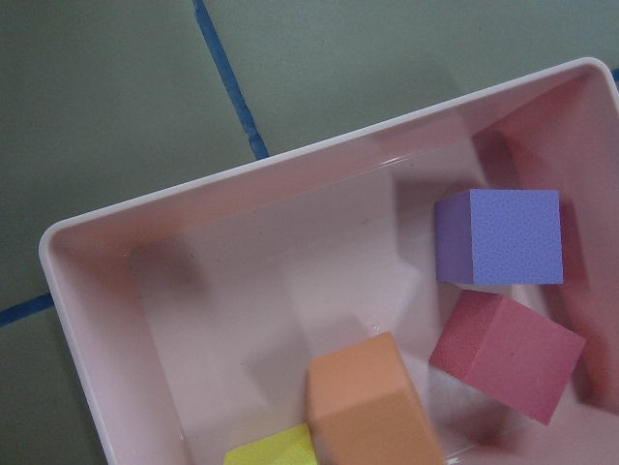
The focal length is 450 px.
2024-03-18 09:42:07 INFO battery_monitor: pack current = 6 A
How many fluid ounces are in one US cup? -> There are 8 US fluid ounces in one US cup.
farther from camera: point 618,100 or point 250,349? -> point 250,349
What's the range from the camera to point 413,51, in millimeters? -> 356
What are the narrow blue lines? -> They look like strips of blue tape or painted lines on the grey-green surface.
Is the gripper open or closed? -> The gripper can't be seen in this photo, so there's no way to tell.
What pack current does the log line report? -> 6 A
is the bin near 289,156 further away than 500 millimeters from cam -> No
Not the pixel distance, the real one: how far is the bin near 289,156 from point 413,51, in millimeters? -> 183
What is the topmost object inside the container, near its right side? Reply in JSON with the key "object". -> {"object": "purple block"}
